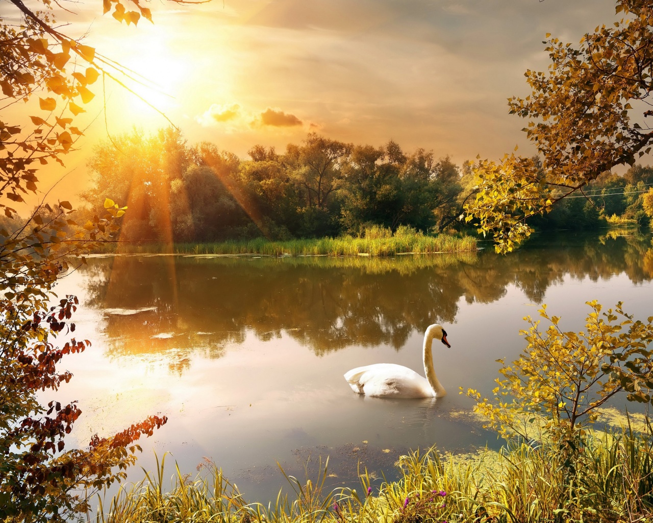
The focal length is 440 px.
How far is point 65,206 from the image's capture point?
1882mm

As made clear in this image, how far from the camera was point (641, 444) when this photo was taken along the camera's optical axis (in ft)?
9.07

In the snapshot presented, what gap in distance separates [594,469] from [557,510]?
64cm

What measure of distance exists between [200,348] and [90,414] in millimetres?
2401

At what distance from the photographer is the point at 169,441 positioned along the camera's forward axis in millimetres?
4148

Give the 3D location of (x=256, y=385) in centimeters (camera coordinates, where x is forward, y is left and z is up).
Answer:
(552, 87, -155)

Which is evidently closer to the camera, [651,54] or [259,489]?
[651,54]

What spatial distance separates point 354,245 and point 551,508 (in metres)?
19.4

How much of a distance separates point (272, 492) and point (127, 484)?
3.73ft

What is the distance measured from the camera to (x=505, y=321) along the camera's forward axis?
26.2 ft

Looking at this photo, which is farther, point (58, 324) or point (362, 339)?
point (362, 339)

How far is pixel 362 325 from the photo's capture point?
329 inches

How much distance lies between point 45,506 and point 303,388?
3623mm

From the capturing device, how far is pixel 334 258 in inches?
807

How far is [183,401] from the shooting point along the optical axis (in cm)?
504

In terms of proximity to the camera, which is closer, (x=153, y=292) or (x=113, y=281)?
(x=153, y=292)

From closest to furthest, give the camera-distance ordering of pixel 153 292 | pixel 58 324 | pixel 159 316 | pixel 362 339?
pixel 58 324
pixel 362 339
pixel 159 316
pixel 153 292

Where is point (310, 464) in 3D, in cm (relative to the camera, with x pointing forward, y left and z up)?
(364, 13, -167)

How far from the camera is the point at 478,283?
479 inches

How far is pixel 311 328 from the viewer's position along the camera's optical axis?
27.1 feet

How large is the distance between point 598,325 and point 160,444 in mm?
3725

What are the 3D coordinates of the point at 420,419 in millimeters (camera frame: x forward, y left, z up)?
(4375, -930, -1563)

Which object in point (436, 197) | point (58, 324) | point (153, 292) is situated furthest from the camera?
point (436, 197)
